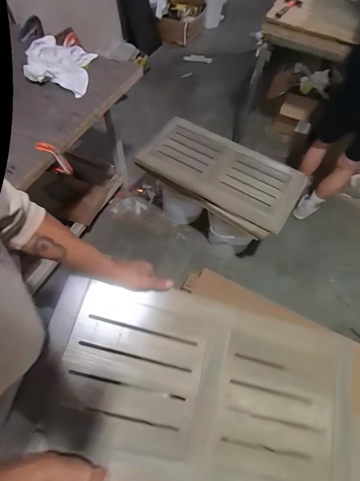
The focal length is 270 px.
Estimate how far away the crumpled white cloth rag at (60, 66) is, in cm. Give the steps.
Opposite edges: (25, 52), (88, 76)
Physical size across the line of sight ~ 25.5 cm
Apparent size = sqrt((88 - 25)**2 + (76 - 52)**2) = 67 px
Depth = focal length * physical size / apparent size = 270 * 25.5 / 67 = 102.8 cm
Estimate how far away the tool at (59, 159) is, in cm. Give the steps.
Opposite edges: (41, 142), (66, 174)
Physical size across the line of sight ~ 13.4 cm
Apparent size = sqrt((66 - 41)**2 + (174 - 142)**2) = 41 px
Depth = focal length * physical size / apparent size = 270 * 13.4 / 41 = 88.2 cm
